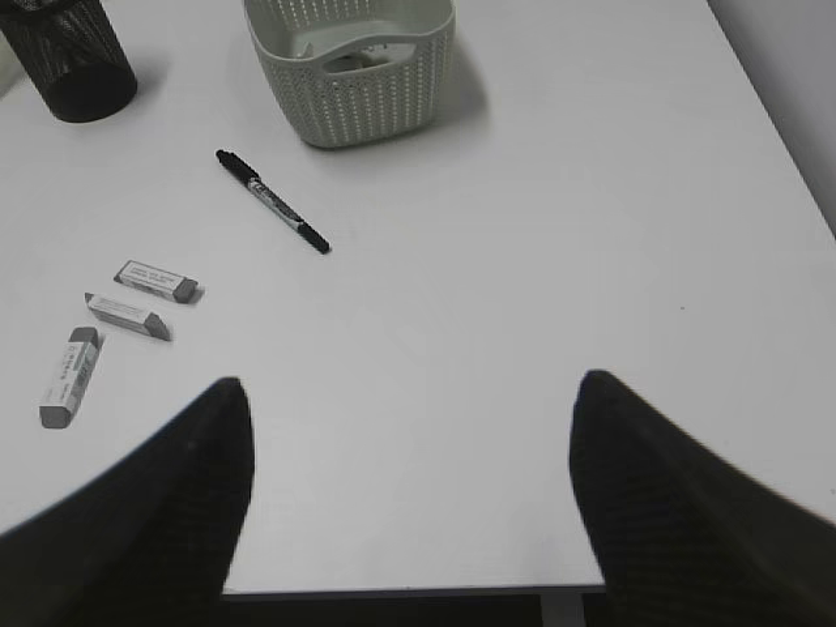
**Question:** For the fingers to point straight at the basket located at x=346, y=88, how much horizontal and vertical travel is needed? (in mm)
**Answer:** The lateral and vertical move bringing the gripper in line with the basket located at x=346, y=88 is 43 millimeters left and 11 millimeters up.

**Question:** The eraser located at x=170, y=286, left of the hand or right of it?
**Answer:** For alignment with the eraser located at x=170, y=286, the direction of travel is left.

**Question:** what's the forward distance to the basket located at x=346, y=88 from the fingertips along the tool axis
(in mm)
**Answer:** Ignoring sideways offset, the basket located at x=346, y=88 is ahead of the fingertips along the approach axis by 400 millimeters.

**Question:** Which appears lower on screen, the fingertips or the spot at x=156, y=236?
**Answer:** The fingertips are lower in the image.

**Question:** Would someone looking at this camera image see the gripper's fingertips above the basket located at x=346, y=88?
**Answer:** No.

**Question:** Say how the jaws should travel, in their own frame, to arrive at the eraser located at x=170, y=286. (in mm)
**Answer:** Measured from the fingertips in the gripper's own frame, the eraser located at x=170, y=286 lies 157 millimeters left, 102 millimeters down and 294 millimeters forward.

